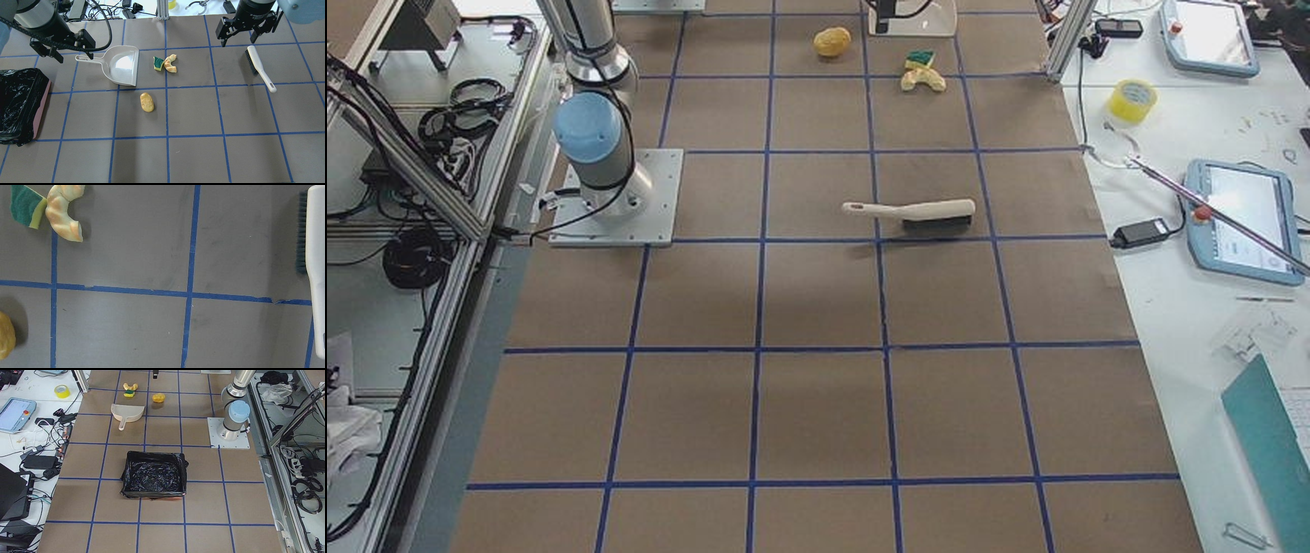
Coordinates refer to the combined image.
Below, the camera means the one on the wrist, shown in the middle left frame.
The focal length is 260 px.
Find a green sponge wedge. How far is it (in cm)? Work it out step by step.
Pixel: (25, 204)
Edge pixels: (15, 219), (31, 189)
Apparent span = sqrt((31 - 15)^2 + (219 - 189)^2) = 34 px
True span: about 5.6 cm
Distance = focal length * true span / apparent span = 260 * 5.6 / 34 = 42.8 cm
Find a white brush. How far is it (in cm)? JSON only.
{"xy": [316, 264], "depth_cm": 41.5}
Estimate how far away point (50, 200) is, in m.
0.426
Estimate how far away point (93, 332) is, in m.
0.479
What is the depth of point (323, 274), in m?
0.417
